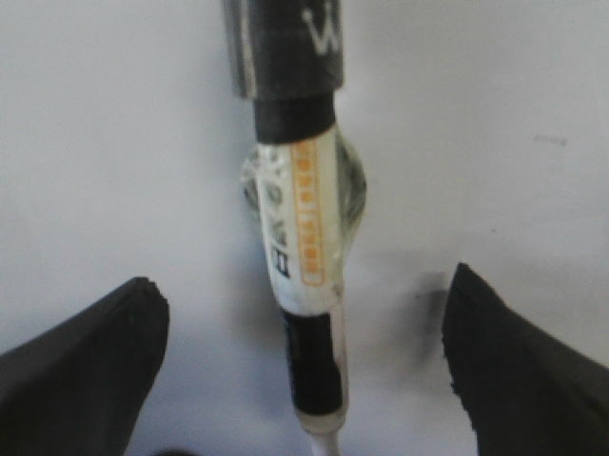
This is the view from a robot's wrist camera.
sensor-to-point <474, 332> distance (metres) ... 0.100
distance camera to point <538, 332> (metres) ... 0.085
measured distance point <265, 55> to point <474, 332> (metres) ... 0.071
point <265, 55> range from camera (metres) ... 0.080
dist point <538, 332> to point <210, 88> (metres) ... 0.088
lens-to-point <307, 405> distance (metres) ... 0.113
